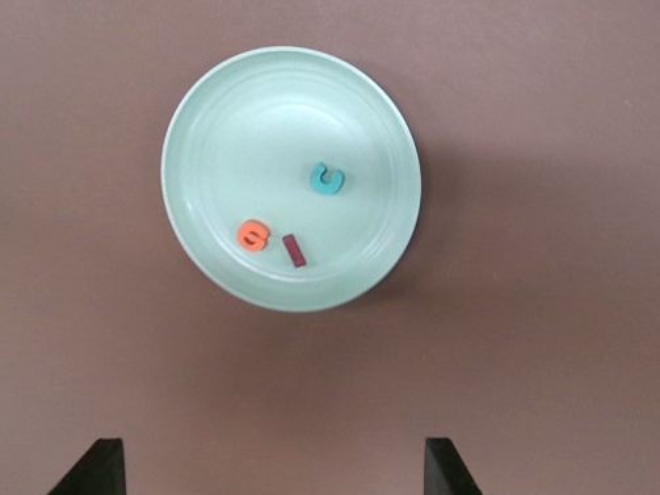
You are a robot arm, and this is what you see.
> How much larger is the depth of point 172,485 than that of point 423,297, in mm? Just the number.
106
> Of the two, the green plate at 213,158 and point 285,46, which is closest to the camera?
point 285,46
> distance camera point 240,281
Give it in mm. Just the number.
411
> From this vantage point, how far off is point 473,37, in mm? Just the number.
348
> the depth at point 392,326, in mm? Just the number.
422
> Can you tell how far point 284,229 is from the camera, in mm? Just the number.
405
